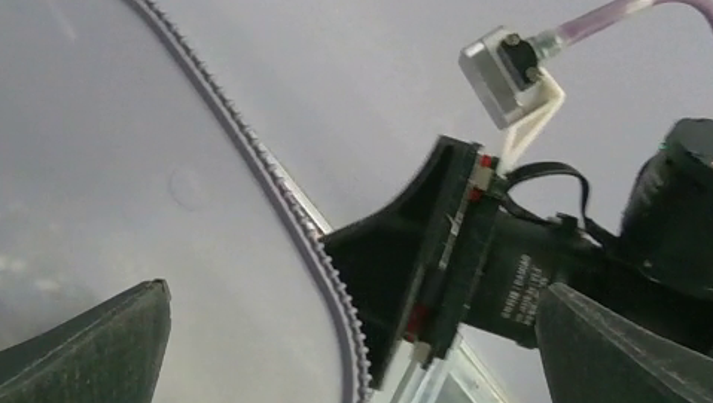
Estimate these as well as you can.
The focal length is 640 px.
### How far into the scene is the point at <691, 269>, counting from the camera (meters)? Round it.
~0.25 m

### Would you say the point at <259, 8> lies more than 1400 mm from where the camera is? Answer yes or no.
No

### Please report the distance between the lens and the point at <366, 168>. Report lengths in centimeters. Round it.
~70 cm

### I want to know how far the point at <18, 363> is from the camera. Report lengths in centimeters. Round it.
~9 cm

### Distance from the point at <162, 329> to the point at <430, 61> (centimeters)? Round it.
~51 cm

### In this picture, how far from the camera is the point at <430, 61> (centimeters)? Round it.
~62 cm

